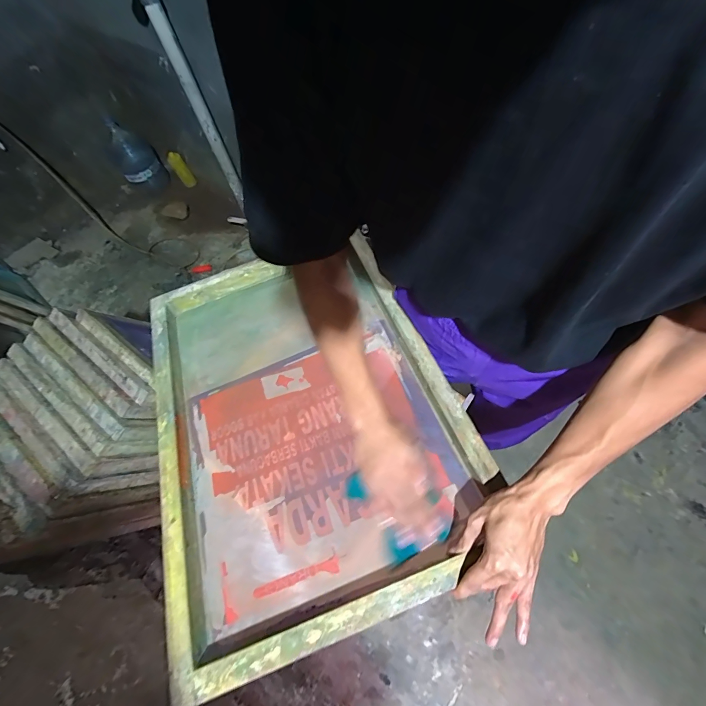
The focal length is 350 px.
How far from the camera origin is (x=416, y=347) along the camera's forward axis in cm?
57.2

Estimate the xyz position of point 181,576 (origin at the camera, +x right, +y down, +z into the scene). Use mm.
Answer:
(-222, 289, 443)

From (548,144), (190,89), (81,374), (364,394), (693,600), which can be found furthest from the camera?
(190,89)

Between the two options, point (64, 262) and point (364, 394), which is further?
point (64, 262)

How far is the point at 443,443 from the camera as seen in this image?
52.3 cm

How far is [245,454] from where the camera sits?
553 millimetres

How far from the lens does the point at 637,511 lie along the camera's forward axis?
1.130 m

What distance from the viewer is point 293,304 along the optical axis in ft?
2.320

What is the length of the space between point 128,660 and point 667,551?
1499 millimetres

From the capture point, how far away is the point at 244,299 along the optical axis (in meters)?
0.727

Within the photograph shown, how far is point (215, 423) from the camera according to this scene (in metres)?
0.592

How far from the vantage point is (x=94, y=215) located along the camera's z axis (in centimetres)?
206.2

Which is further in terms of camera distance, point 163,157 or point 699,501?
point 163,157

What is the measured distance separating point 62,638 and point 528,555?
2.868 feet

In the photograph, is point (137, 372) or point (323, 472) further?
point (137, 372)

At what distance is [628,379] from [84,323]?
3.852ft

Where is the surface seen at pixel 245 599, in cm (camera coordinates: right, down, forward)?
(-14.0, 32.4, 44.7)

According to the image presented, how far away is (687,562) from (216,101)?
7.885 ft

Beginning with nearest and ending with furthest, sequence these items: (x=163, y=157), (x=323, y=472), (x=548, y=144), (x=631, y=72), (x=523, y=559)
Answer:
(x=631, y=72), (x=548, y=144), (x=523, y=559), (x=323, y=472), (x=163, y=157)

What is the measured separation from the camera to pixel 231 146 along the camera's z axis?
1.658 metres

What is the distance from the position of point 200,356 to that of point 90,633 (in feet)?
2.084

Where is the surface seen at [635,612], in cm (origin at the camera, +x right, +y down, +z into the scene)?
(82.7, 76.3, 99.2)

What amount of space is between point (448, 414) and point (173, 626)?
0.440 meters
